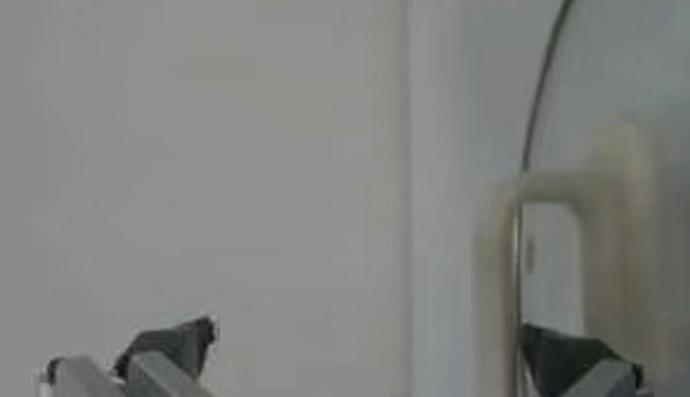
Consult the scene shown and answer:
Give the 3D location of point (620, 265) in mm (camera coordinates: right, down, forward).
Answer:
(96, 23, 273)

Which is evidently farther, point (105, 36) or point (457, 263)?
point (105, 36)

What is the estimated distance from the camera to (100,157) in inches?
23.60

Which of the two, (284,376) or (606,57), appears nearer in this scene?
(606,57)

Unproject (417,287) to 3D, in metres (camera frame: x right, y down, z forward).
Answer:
(0.052, 0.063, 0.567)

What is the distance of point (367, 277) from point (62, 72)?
287mm

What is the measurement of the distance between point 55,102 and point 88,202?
0.081 m

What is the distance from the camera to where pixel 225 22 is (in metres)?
0.614

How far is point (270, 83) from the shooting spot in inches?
24.24

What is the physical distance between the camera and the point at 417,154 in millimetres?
568

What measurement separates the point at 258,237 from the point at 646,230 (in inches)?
15.39

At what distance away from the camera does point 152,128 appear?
1.984 ft

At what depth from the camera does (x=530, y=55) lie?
36.0cm

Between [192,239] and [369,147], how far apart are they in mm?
156

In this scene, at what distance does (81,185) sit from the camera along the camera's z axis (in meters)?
0.597

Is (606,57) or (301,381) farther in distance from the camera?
(301,381)

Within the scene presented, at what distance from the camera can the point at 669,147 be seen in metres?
0.250

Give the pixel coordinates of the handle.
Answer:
[497, 287]
